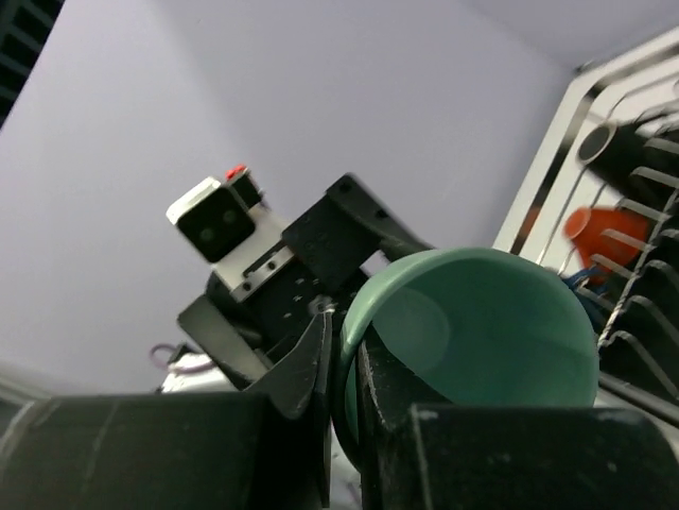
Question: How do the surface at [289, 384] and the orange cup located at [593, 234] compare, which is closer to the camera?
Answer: The surface at [289, 384].

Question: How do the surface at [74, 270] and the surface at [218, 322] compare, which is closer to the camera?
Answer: The surface at [218, 322].

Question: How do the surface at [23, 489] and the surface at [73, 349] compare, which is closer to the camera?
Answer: The surface at [23, 489].

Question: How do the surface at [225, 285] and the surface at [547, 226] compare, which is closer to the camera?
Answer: The surface at [225, 285].

